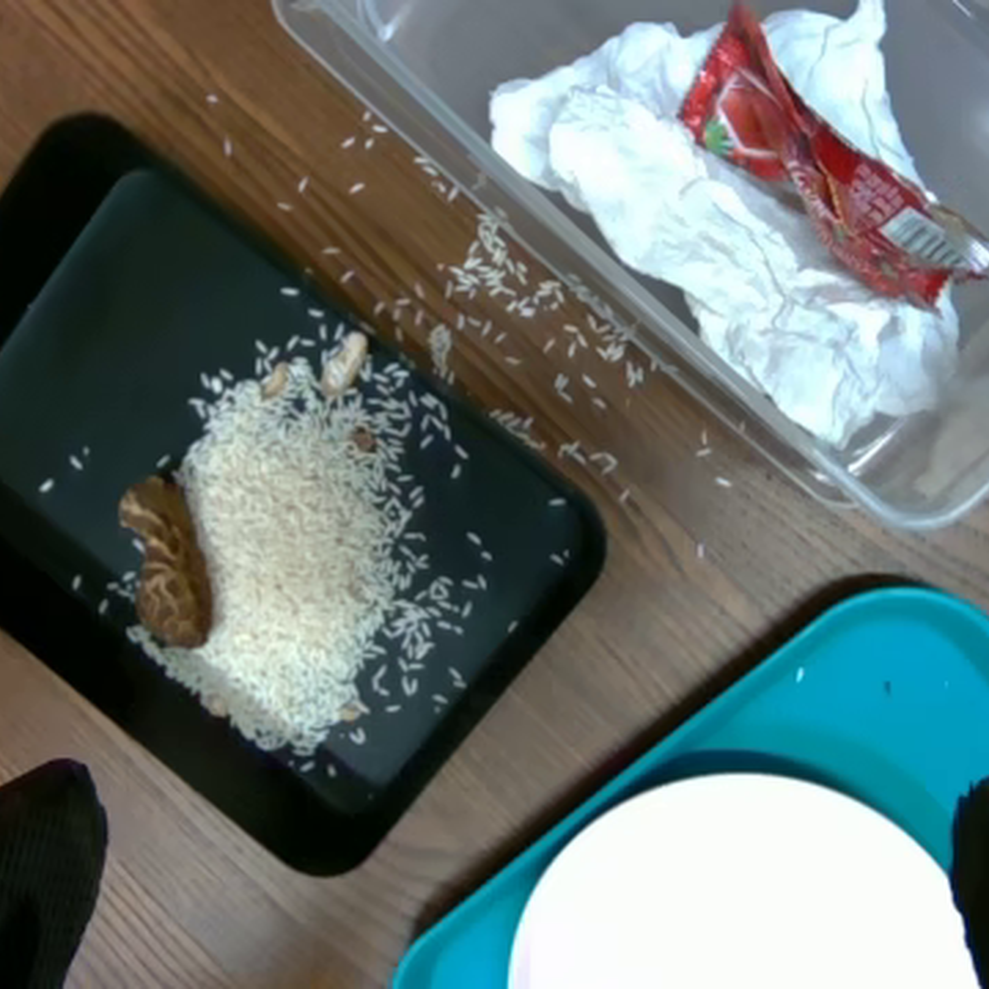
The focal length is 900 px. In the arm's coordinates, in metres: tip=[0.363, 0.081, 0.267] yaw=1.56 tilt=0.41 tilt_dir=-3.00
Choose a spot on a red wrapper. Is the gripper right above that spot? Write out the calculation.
Red wrapper: at (899, 237)
Spot straight below the gripper: (577, 552)
Offset right in the picture ≈ 0.108 m
Offset up in the picture ≈ 0.114 m
Picture right, in the arm's axes = (cos(yaw), sin(yaw)) = (cos(1.56), sin(1.56)) = (0.011, 1.000)
Picture up, in the arm's axes = (-sin(yaw), cos(yaw)) = (-1.000, 0.011)
Move = offset right × picture right + offset up × picture up = 0.108 × (0.011, 1.000) + 0.114 × (-1.000, 0.011) = (-0.113, 0.109) m
Target = tip + move = (0.363, 0.081) + (-0.113, 0.109) = (0.250, 0.190) m
Length of the move = √((-0.113)² + 0.109²) = 0.157 m
Lined up (within 0.02 m)? 0.157 ≥ 0.02, so no
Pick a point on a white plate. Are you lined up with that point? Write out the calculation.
White plate: at (740, 880)
Spot straight below the gripper: (577, 552)
Offset right in the picture ≈ 0.067 m
Offset up in the picture ≈ -0.132 m
Picture right, in the arm's axes = (cos(yaw), sin(yaw)) = (cos(1.56), sin(1.56)) = (0.011, 1.000)
Picture up, in the arm's axes = (-sin(yaw), cos(yaw)) = (-1.000, 0.011)
Move = offset right × picture right + offset up × picture up = 0.067 × (0.011, 1.000) + (-0.132) × (-1.000, 0.011) = (0.133, 0.066) m
Target = tip + move = (0.363, 0.081) + (0.133, 0.066) = (0.496, 0.147) m
Length of the move = √(0.133² + 0.066²) = 0.148 m
Lined up (within 0.02 m)? 0.148 ≥ 0.02, so no
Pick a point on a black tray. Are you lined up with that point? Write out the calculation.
Black tray: at (111, 298)
Spot straight below the gripper: (577, 552)
Offset right in the picture ≈ -0.198 m
Offset up in the picture ≈ 0.105 m
Picture right, in the arm's axes = (cos(yaw), sin(yaw)) = (cos(1.56), sin(1.56)) = (0.011, 1.000)
Picture up, in the arm's axes = (-sin(yaw), cos(yaw)) = (-1.000, 0.011)
Move = offset right × picture right + offset up × picture up = -0.198 × (0.011, 1.000) + 0.105 × (-1.000, 0.011) = (-0.107, -0.197) m
Target = tip + move = (0.363, 0.081) + (-0.107, -0.197) = (0.256, -0.116) m
Length of the move = √((-0.107)² + (-0.197)²) = 0.224 m
Lined up (within 0.02 m)? 0.224 ≥ 0.02, so no
